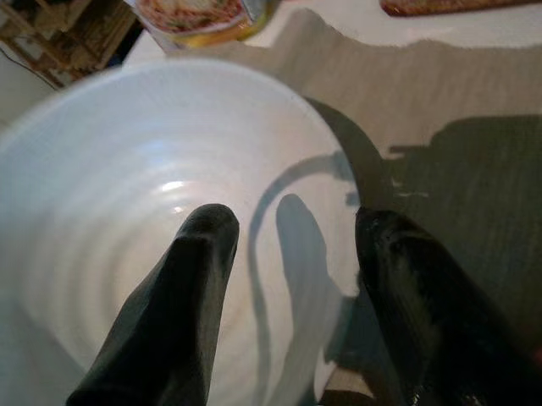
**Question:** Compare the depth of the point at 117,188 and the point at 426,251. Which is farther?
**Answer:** The point at 117,188.

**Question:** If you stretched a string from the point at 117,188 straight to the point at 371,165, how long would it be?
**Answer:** 0.126 m.

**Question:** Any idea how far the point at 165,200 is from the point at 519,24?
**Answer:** 0.201 m.

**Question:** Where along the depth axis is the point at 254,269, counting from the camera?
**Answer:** 0.147 m.

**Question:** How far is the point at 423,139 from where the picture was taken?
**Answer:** 0.159 m.

